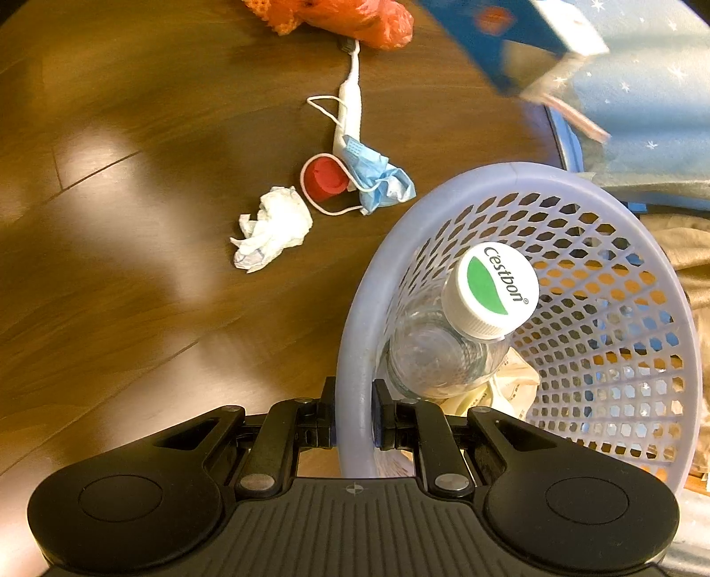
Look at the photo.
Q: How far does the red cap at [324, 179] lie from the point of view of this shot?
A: 23.8 cm
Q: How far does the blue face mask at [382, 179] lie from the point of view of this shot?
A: 24.5 cm
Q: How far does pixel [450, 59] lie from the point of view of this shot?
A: 34.7 cm
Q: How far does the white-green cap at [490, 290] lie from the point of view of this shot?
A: 9.7 cm
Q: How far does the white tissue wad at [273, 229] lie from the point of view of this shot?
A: 21.2 cm
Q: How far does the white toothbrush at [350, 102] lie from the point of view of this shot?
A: 25.6 cm
